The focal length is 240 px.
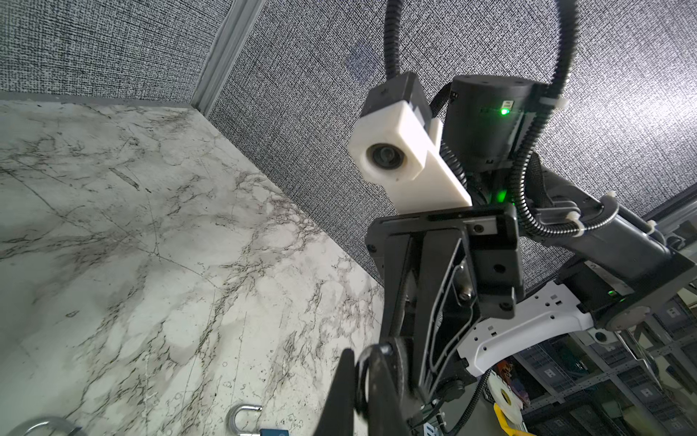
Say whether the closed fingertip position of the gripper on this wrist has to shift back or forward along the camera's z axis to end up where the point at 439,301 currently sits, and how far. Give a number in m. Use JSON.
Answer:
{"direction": "forward", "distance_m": 0.037}

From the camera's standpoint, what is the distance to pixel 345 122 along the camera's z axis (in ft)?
2.065

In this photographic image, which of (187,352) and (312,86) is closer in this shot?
(187,352)

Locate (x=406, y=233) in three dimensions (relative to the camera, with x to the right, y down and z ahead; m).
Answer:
(0.032, 0.006, 0.163)

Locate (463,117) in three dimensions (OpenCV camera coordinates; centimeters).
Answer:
(8.0, -7.6, 18.8)

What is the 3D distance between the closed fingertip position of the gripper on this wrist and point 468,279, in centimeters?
9.3

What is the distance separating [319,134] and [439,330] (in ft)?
1.957

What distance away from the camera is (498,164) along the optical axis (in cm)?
19.4

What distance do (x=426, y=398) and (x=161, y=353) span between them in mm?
297

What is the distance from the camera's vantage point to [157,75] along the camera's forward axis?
518 mm

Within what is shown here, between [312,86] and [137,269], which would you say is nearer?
[137,269]

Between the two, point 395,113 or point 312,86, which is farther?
point 312,86

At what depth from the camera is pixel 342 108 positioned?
619mm

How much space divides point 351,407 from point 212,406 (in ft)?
0.975

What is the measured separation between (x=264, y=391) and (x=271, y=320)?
94 millimetres

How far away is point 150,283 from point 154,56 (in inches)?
17.91

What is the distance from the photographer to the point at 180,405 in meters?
0.251

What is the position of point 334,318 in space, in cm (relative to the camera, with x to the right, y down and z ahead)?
(-4.9, 17.7, 48.5)

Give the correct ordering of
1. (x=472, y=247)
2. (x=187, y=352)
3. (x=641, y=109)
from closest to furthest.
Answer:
(x=472, y=247) → (x=187, y=352) → (x=641, y=109)

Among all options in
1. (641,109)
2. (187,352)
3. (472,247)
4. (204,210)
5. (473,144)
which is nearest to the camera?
(472,247)

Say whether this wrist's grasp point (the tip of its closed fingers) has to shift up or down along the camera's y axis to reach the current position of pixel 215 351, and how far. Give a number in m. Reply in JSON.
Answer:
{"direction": "down", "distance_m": 0.098}

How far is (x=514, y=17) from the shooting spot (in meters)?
0.506

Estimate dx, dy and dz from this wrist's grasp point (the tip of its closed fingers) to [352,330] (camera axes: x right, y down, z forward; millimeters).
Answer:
(-12, 153, 403)

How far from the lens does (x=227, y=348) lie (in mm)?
316

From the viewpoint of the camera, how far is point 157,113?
1.645 feet

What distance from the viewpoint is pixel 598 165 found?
0.572 metres

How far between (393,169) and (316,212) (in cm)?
61.5
